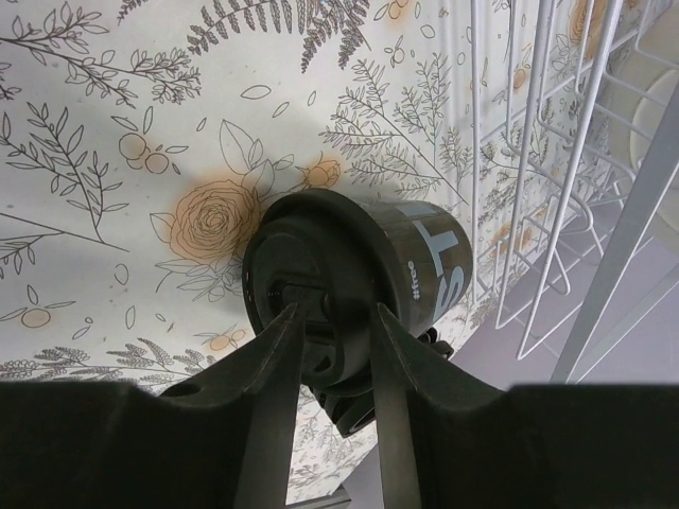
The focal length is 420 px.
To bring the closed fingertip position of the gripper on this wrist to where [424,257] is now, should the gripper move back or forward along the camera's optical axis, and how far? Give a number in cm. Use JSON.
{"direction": "forward", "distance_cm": 3.0}

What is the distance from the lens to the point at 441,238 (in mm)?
197

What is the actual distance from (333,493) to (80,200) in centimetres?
50.1

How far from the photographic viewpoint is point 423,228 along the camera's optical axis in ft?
0.619

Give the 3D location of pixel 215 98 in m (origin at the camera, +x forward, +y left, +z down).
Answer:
(0.152, 0.045, -0.059)

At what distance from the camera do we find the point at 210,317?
0.700 feet

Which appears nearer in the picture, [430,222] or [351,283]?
[351,283]

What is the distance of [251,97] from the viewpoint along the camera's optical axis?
0.160 m

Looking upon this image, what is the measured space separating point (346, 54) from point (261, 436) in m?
0.157

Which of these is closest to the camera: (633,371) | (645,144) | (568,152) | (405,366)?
(405,366)

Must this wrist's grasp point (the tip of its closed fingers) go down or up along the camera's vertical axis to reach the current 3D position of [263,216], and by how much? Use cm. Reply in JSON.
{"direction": "up", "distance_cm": 3.9}

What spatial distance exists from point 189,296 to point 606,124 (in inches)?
13.90

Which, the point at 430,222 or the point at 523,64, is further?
the point at 523,64

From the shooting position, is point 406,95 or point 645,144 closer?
point 406,95

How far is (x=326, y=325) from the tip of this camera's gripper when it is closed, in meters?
0.010

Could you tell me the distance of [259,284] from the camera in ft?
0.591

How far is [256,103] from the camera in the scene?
0.534ft

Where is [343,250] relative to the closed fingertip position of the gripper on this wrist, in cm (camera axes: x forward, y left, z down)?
(0.7, -0.3, -2.2)

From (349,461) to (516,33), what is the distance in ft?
1.439

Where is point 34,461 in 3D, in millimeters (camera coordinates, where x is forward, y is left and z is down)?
(30, 22, 15)

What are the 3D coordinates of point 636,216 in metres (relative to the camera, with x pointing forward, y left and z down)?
(0.156, -0.112, -0.016)

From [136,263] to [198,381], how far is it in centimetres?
11.0

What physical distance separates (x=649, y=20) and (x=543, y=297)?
0.957 ft

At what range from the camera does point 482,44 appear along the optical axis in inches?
8.63

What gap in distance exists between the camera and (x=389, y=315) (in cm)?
13.0

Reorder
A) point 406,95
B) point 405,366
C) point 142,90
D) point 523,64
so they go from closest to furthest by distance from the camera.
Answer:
point 405,366, point 142,90, point 406,95, point 523,64

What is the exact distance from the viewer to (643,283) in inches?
17.37
